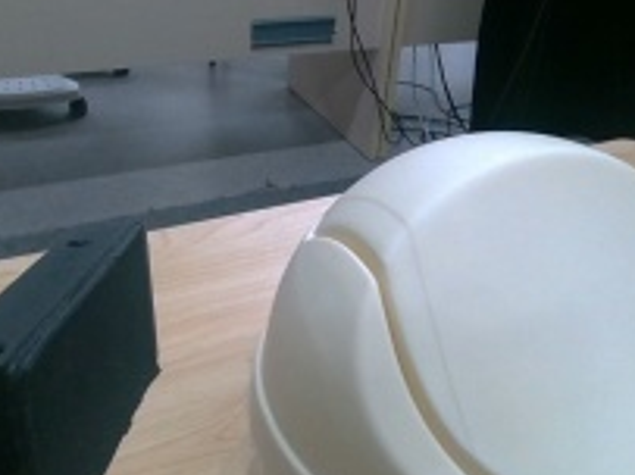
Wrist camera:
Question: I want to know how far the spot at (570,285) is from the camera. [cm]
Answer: About 15.8 centimetres from the camera.

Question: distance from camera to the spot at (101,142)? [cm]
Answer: Around 180.2 centimetres.

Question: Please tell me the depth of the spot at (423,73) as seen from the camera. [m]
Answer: It's about 2.028 metres away.

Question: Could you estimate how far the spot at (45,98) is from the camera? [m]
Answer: 1.810 metres from the camera.

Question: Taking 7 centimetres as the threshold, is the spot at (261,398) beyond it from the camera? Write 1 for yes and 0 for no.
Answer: 1

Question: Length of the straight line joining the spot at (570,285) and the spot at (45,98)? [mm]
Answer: 1865 millimetres

